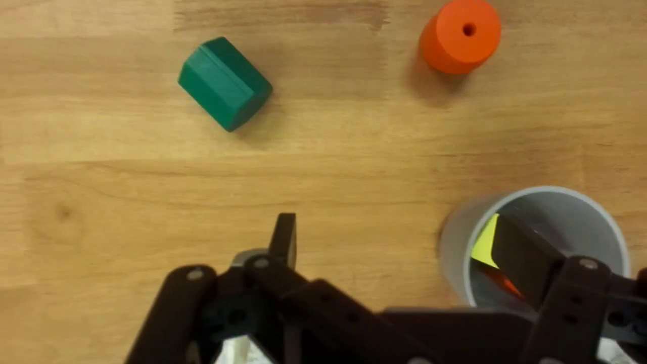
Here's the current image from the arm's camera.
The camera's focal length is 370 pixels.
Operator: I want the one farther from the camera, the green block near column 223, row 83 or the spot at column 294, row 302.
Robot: green block near column 223, row 83
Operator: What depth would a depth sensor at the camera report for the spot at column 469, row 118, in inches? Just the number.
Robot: 9.6
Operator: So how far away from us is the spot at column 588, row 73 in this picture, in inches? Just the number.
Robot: 9.7
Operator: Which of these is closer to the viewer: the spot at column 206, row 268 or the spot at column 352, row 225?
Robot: spot at column 206, row 268
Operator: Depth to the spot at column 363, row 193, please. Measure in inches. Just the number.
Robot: 9.5
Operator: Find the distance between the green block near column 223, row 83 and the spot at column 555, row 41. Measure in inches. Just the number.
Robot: 8.5
